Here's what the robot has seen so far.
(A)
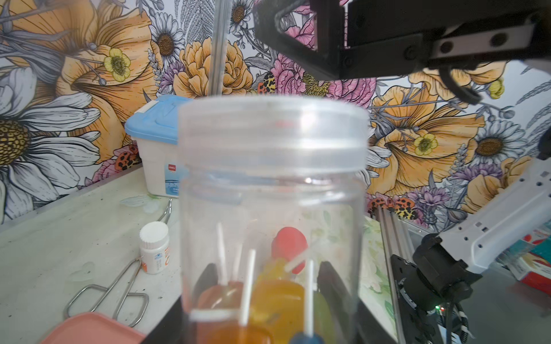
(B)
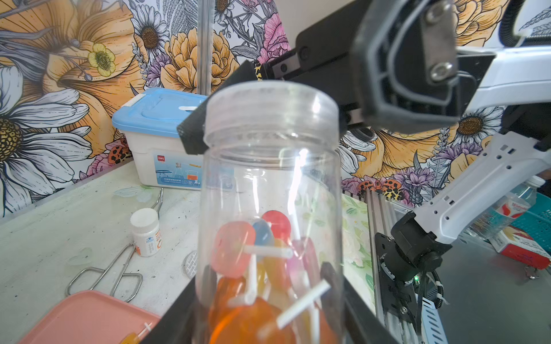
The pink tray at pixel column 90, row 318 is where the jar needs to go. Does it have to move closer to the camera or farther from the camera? farther
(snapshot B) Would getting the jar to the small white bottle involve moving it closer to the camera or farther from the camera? farther
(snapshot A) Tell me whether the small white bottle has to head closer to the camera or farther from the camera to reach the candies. closer
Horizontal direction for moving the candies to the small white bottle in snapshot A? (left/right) left
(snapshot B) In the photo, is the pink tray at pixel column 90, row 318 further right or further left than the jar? left
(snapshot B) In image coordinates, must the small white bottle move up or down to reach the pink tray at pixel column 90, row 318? down
